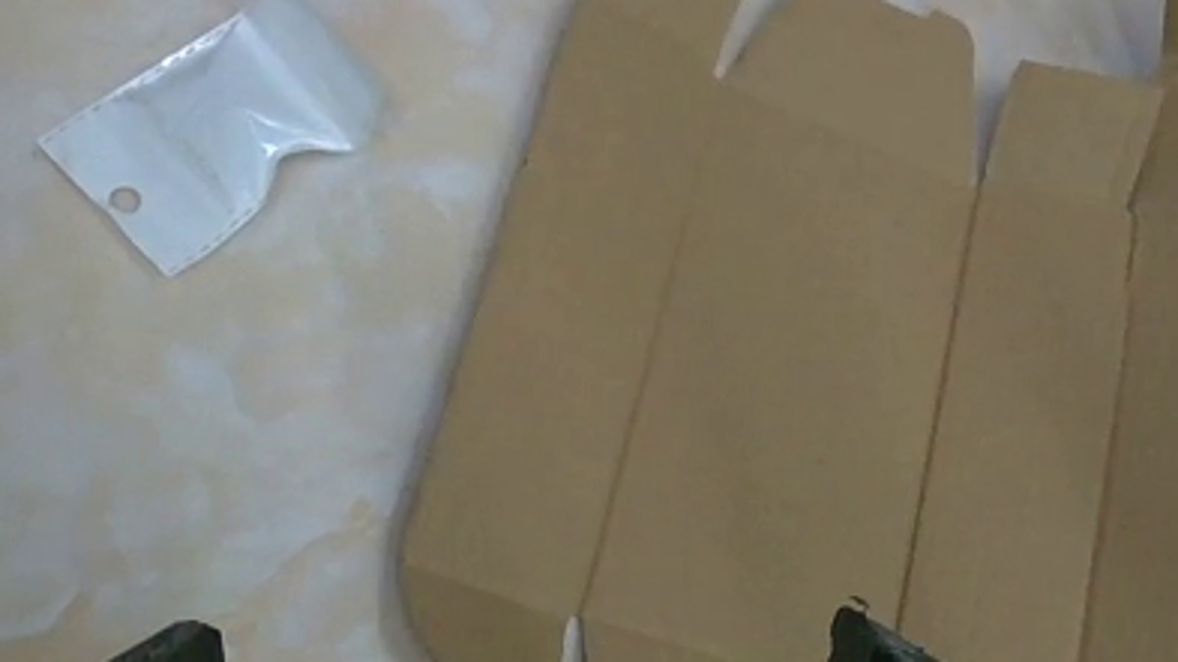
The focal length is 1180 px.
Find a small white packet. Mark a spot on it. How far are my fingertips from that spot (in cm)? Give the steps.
Where the fingertips would meet: at (520, 650), depth ≈ 14.9 cm
Small white packet: at (181, 151), depth ≈ 30.4 cm
Ahead = object depth - fingertip depth = 30.4 - 14.9 = 15.5 cm
Right of the fingertips ≈ -8.7 cm
Down from the fingertips ≈ -11.0 cm
Straight-line distance = √(ahead² + right² + down²) = √(15.5² + (-8.7)² + (-11.0)²) = 20.9 cm
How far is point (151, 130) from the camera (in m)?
0.305
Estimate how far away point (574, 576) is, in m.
0.311
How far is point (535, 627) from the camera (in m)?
0.305
